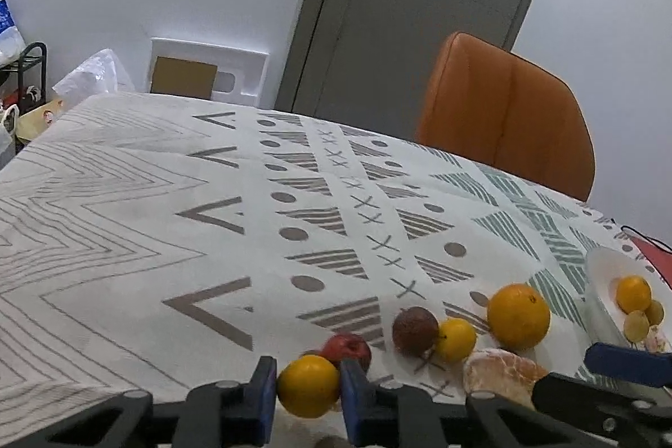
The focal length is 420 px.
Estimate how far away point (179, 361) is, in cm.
17.2
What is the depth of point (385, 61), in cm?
149.4
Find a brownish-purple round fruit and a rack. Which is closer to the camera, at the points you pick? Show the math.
Brownish-purple round fruit: pixel (416, 327), depth ≈ 20.7 cm
Rack: pixel (28, 61), depth ≈ 119.9 cm
Comparison: 20.7 < 119.9
Answer: brownish-purple round fruit
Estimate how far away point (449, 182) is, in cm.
40.2
